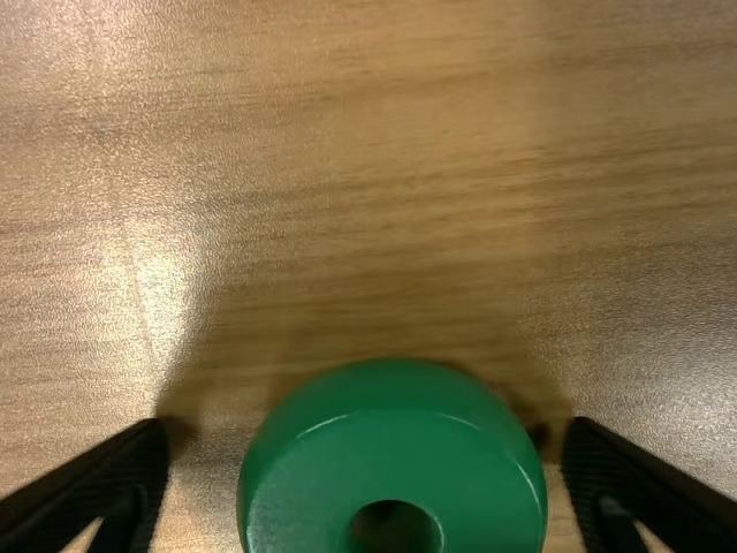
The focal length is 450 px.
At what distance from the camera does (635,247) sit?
8.7cm

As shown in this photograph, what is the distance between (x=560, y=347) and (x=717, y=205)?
4.0cm

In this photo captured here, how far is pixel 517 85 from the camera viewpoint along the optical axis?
3.14 inches

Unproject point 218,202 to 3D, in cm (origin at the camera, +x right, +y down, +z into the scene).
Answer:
(-2.7, -1.5, 8.5)

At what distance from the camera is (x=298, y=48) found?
0.078m

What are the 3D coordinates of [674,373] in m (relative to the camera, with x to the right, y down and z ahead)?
(0.067, 0.020, 0.094)

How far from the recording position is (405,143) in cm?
8.2

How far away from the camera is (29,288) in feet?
0.294

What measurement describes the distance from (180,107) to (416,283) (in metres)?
0.055

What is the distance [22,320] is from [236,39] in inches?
2.80

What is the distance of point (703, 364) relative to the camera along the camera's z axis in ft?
0.306

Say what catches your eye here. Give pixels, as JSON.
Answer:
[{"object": "dark green ring", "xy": [394, 462]}]

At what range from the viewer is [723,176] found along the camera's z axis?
8.4 cm

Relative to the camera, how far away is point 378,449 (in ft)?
0.244

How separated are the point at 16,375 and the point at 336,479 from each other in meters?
0.073

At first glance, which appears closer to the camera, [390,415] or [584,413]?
[390,415]
